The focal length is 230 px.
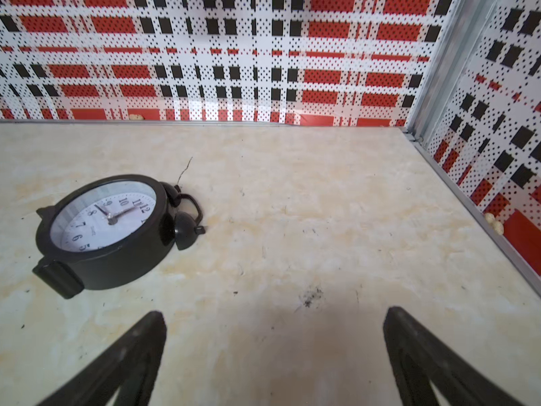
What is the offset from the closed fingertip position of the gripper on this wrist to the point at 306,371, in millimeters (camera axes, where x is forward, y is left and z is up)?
(65, -24, -61)

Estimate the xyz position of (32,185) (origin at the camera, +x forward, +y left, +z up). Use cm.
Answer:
(29.9, 31.3, 2.1)

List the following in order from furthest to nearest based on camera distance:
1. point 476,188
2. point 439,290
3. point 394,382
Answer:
point 476,188, point 439,290, point 394,382

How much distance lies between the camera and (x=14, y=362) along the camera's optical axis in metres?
0.16

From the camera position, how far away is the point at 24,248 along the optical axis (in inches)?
9.06

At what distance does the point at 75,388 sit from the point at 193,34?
1.538ft

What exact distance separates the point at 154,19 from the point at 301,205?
388mm

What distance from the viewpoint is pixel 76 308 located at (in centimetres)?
18.9

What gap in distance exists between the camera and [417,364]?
7.8 centimetres

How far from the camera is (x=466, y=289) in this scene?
204 mm

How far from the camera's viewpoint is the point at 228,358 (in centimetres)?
16.6

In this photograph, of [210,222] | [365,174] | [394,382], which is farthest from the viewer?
[365,174]

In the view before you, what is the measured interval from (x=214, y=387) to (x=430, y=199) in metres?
0.30

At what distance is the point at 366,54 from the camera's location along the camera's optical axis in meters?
0.40

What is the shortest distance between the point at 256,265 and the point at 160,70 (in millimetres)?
410

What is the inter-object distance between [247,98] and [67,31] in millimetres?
322

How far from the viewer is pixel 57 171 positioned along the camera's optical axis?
1.058 ft

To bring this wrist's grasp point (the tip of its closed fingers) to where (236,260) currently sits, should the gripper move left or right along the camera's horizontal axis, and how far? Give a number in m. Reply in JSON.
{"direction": "left", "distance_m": 0.034}

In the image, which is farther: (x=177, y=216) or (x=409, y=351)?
(x=177, y=216)

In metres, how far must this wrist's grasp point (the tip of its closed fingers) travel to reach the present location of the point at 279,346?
0.09

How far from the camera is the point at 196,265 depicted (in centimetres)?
21.8

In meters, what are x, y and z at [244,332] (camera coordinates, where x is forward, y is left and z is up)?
(0.177, 0.020, -0.094)

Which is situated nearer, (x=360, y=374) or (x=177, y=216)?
(x=360, y=374)

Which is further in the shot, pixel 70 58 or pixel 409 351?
pixel 70 58

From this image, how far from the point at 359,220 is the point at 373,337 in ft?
0.39

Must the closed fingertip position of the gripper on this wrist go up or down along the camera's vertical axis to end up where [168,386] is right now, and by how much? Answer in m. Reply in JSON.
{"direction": "down", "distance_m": 0.065}

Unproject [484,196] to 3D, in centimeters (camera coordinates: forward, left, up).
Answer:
(33.2, -31.4, 0.8)
